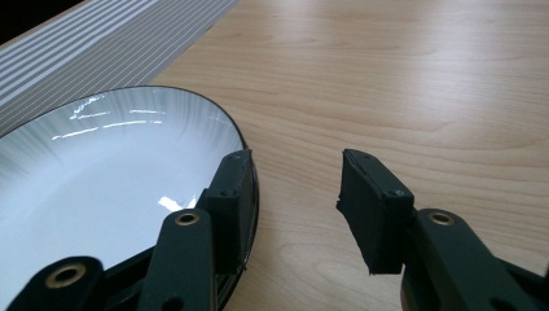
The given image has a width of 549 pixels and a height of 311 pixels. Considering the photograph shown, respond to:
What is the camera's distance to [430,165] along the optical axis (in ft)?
0.584

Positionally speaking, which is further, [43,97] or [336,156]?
[43,97]

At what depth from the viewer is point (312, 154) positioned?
198 mm

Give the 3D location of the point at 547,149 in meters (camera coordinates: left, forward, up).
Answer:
(-0.169, 0.173, 0.003)

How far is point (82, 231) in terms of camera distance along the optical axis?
0.542 ft

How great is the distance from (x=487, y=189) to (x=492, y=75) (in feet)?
0.381

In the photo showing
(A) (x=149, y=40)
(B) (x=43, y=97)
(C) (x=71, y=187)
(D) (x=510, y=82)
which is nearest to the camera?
(C) (x=71, y=187)

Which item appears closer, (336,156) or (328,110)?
(336,156)

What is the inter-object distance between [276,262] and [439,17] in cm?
30.1

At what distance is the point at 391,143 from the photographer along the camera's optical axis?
194 millimetres

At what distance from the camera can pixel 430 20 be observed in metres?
0.293

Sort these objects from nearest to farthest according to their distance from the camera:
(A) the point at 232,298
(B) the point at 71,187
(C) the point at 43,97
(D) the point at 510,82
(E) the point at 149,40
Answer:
(A) the point at 232,298 < (B) the point at 71,187 < (D) the point at 510,82 < (C) the point at 43,97 < (E) the point at 149,40

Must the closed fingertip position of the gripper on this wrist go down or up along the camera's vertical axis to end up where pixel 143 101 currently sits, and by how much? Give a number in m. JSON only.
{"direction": "up", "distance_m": 0.044}

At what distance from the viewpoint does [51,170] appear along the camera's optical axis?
191 millimetres

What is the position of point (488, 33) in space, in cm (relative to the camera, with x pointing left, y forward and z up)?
(-20.2, 26.3, 11.5)

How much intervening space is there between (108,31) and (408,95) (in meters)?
0.408

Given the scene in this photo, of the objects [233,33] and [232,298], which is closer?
[232,298]

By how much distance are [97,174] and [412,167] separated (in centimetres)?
20.7

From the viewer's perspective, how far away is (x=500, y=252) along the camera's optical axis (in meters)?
0.139

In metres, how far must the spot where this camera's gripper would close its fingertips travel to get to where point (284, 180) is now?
0.075

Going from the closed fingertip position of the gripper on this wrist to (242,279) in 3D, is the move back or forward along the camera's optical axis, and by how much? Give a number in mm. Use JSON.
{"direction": "forward", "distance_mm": 37}

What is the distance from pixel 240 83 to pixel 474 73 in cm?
20.0

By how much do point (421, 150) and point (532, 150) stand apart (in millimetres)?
64

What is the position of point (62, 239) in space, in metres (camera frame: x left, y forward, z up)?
(0.124, 0.164, -0.049)

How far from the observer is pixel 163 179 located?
17.5cm

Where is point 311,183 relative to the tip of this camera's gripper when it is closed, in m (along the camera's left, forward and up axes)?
(-0.015, 0.070, -0.012)

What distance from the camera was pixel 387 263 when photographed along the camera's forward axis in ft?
0.256
